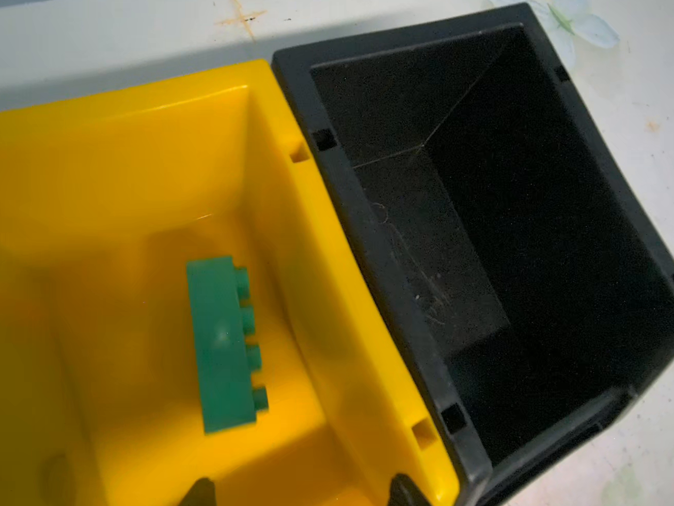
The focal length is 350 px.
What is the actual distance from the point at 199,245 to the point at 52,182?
68 mm

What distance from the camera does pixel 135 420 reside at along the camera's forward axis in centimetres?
13.7

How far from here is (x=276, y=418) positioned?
15.5 cm

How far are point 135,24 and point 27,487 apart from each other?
220 mm

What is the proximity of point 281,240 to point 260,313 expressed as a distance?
4.7 centimetres

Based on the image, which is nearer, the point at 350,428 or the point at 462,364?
the point at 350,428

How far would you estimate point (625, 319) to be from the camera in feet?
0.526

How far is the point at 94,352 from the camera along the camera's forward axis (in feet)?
0.458

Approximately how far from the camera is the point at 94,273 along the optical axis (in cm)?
14.9

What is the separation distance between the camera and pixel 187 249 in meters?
0.164

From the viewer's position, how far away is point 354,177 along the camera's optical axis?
0.116m

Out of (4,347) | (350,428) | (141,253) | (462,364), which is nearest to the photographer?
(4,347)

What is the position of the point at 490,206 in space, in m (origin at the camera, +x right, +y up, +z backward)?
(0.082, 0.022, -0.203)

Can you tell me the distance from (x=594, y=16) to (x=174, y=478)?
0.429 meters

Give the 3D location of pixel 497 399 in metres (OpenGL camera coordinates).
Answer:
(0.087, -0.076, -0.195)

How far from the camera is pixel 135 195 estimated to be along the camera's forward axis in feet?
0.429

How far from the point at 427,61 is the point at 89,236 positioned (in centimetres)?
15.6

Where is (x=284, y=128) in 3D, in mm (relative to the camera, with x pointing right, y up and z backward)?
(-18, 37, -116)

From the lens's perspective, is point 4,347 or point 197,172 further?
point 197,172

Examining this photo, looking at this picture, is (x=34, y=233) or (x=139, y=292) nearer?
(x=34, y=233)

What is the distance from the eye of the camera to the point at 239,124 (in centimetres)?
12.8

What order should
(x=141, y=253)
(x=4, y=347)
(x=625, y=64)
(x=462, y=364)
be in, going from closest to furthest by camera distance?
(x=4, y=347) → (x=141, y=253) → (x=462, y=364) → (x=625, y=64)

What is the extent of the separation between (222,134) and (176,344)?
0.089 metres
